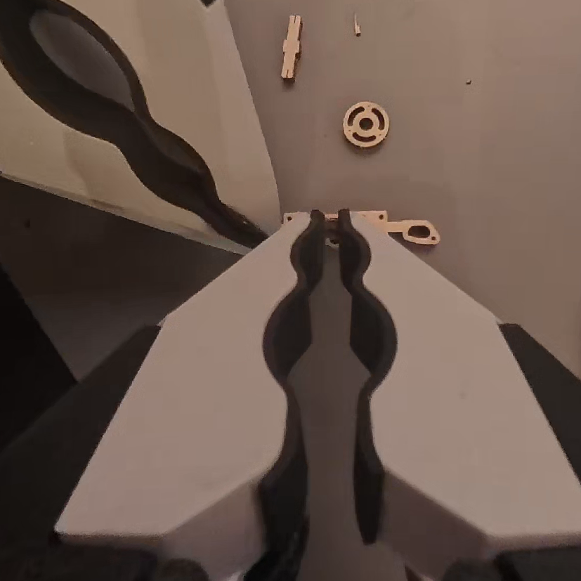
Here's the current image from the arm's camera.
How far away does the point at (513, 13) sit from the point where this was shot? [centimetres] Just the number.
15.3
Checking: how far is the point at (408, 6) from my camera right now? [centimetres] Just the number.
15.8
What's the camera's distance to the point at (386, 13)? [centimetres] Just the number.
15.9
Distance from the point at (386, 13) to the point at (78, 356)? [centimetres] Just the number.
13.3
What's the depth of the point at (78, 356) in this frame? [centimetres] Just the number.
17.0
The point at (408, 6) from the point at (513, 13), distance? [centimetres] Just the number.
3.0
